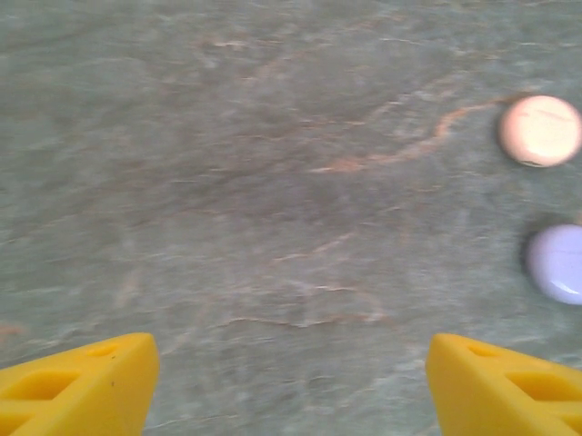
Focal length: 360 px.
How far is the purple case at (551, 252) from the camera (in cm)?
22.2
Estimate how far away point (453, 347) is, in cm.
8.3
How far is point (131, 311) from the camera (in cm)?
22.3
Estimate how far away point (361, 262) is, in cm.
23.2
